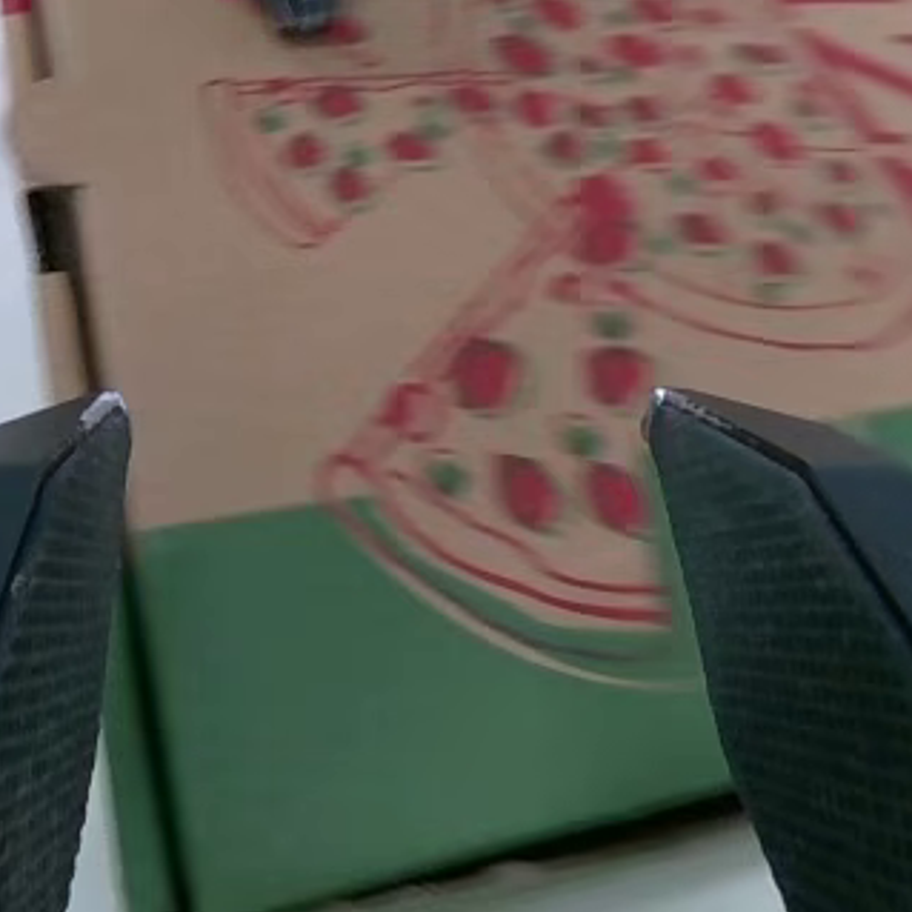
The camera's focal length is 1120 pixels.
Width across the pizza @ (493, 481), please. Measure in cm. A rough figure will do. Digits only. 4
